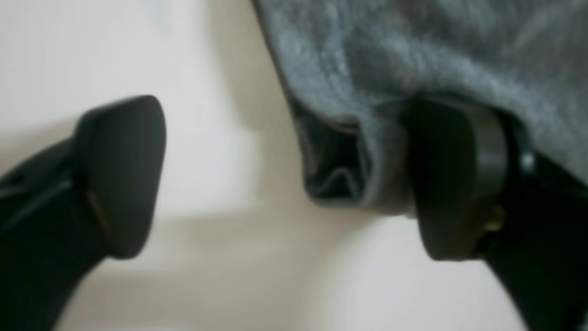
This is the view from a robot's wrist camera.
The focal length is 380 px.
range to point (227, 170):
13 cm.
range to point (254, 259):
14 cm.
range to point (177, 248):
14 cm.
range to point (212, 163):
13 cm.
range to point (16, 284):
6 cm.
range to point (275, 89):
11 cm.
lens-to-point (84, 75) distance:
13 cm.
